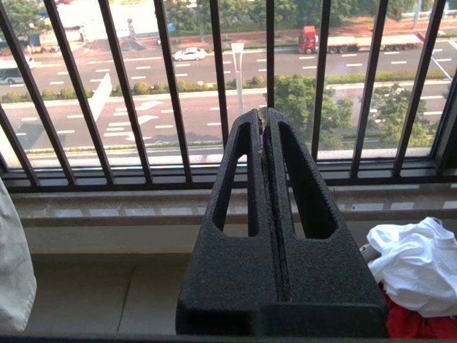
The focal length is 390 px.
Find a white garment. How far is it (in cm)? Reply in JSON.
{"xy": [426, 269], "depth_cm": 80.4}
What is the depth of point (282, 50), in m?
0.95
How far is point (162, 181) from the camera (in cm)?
119.9
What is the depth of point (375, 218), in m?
1.14
